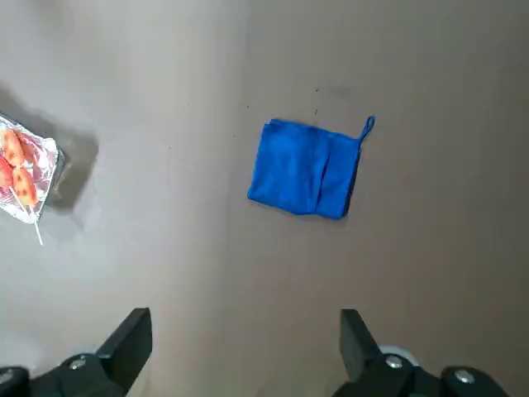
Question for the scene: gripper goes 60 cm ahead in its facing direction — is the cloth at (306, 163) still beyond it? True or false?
false
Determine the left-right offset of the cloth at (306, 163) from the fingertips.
right 7.6 cm
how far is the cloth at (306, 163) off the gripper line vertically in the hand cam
up 7.1 cm
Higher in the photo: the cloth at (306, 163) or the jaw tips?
the cloth at (306, 163)
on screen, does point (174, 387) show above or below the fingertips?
below
